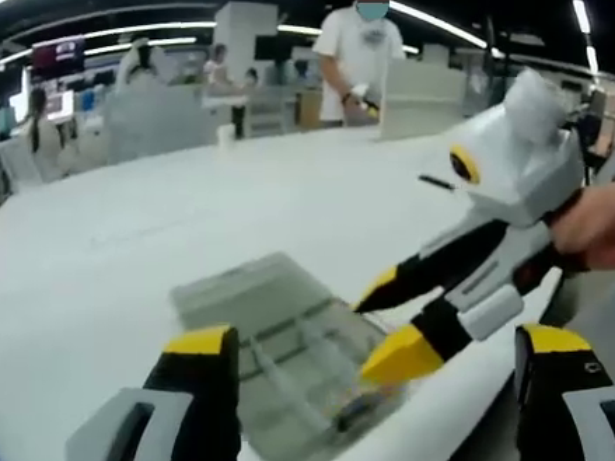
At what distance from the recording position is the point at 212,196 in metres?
0.674

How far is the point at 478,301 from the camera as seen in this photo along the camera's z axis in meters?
0.130

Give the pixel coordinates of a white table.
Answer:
(122, 254)

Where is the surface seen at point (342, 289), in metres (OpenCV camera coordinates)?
(0.046, 0.080, 0.398)

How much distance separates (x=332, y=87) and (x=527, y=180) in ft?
5.201

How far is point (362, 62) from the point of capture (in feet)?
4.743

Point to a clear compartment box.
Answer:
(283, 359)

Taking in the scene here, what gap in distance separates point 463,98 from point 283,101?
85.72 inches

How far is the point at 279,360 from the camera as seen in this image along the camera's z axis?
0.968 feet

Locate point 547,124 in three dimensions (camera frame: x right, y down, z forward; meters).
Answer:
(0.117, -0.052, 0.106)

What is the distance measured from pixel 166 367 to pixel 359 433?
0.696 ft

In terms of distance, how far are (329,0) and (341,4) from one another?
0.239m

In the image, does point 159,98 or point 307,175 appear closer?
point 307,175

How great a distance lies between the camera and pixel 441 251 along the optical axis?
0.196 metres

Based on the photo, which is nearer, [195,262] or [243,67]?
[195,262]

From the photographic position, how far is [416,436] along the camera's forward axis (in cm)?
20.7

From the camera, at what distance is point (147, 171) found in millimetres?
857

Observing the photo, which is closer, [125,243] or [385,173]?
[125,243]

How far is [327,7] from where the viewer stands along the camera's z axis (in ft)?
13.047
